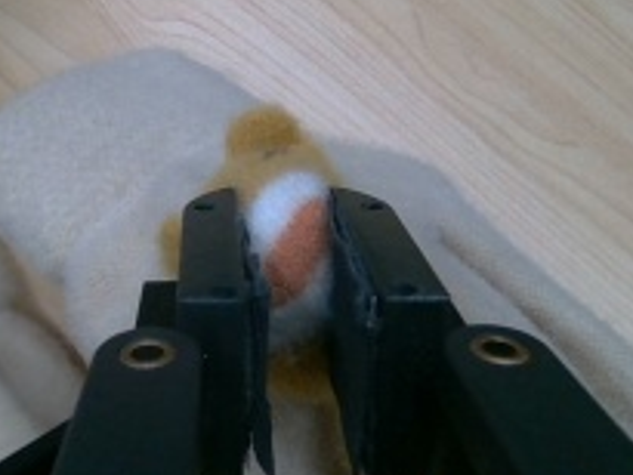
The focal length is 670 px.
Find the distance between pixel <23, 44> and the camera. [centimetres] 23.9 cm
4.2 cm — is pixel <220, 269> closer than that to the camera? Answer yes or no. no
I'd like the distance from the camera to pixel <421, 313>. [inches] 3.0 in
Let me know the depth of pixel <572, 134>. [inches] 9.9 in
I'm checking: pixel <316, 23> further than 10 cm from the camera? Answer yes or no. yes
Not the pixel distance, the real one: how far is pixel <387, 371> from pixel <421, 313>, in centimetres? 0.8 cm
